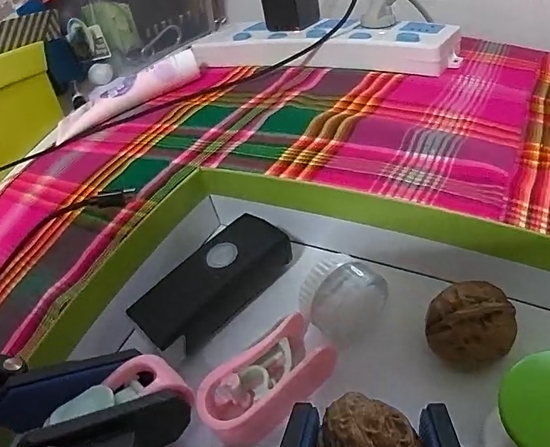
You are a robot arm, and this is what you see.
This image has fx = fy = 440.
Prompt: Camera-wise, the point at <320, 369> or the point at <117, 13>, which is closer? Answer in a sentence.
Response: The point at <320, 369> is nearer.

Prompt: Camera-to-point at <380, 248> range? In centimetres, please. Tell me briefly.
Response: Roughly 16.6 centimeters from the viewpoint.

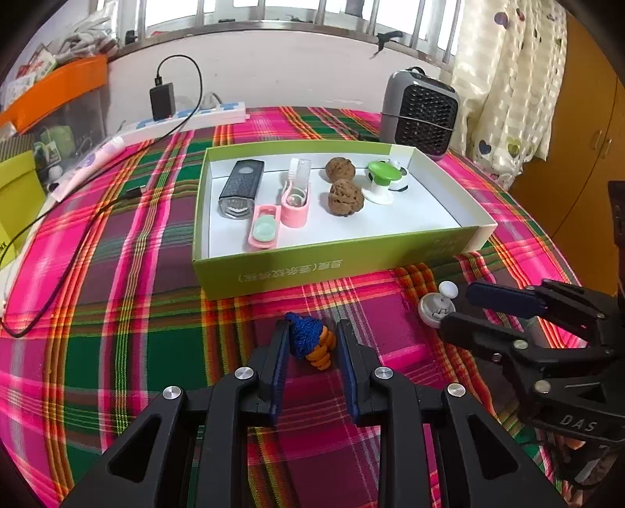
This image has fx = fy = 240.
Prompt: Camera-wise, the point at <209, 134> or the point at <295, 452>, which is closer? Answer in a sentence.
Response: The point at <295, 452> is nearer.

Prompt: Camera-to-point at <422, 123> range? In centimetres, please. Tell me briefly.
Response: Roughly 26.4 centimeters from the viewpoint.

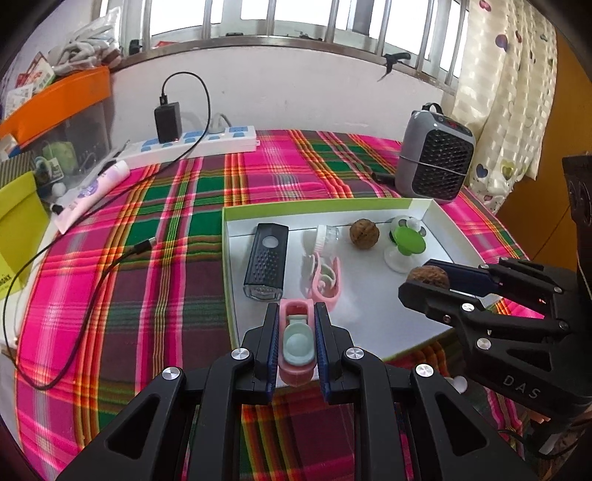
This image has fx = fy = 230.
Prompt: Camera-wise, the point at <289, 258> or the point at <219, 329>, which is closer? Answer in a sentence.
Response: The point at <219, 329> is nearer.

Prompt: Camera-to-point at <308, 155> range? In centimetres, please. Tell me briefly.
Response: Roughly 35.5 centimeters from the viewpoint.

